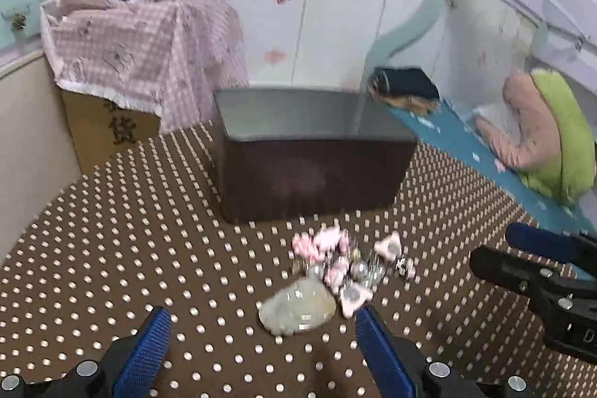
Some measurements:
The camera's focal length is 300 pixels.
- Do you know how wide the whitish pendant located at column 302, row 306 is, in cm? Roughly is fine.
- About 3 centimeters, judging by the image.
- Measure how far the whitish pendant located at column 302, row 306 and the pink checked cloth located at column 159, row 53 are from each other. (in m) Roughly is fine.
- My estimate is 0.76 meters.
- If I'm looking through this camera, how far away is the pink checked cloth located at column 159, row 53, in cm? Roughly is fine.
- 63 centimeters from the camera.
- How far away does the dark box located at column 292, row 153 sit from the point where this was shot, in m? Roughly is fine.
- Maybe 0.18 meters.
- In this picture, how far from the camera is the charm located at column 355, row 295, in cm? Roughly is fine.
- About 17 centimeters from the camera.
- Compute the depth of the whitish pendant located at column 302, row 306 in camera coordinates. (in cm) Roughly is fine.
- Roughly 16 centimeters.
